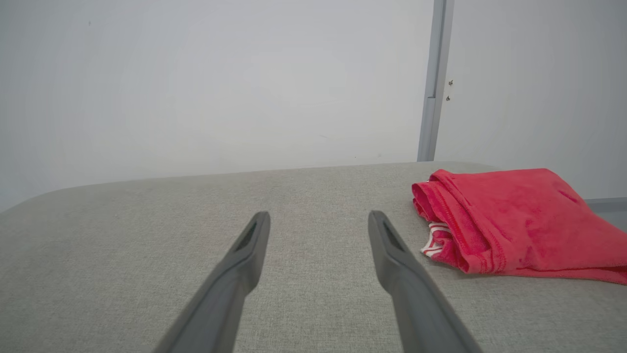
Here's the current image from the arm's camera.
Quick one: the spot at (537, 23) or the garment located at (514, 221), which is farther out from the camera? the spot at (537, 23)
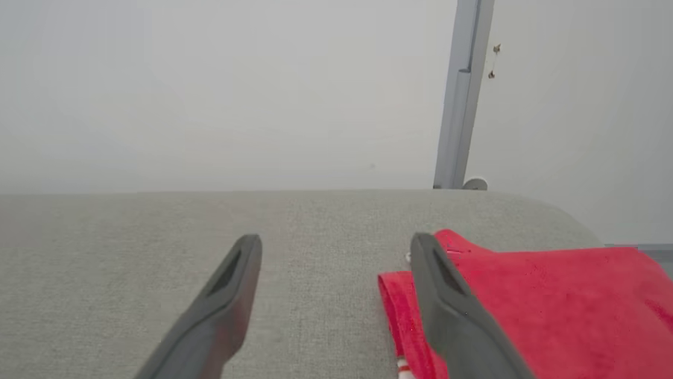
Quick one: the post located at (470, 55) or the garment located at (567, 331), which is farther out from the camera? the post
